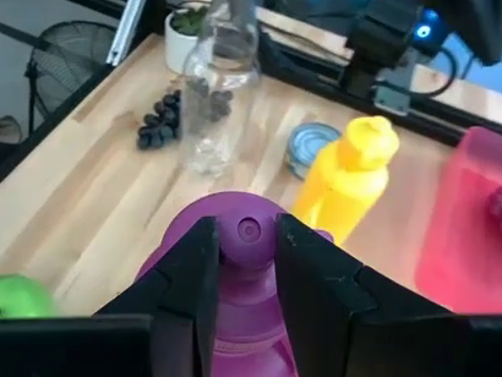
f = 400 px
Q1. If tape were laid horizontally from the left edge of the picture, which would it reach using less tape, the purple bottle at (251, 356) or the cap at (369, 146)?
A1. The purple bottle.

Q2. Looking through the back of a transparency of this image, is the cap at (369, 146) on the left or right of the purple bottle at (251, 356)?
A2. Left.

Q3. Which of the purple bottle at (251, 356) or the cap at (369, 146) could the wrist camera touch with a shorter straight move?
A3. The purple bottle.

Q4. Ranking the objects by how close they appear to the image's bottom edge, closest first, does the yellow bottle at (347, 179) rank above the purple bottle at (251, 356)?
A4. No.

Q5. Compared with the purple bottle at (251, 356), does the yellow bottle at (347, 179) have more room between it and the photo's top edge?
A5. No.

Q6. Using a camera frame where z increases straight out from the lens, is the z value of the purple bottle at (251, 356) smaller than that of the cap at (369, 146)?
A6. Yes.

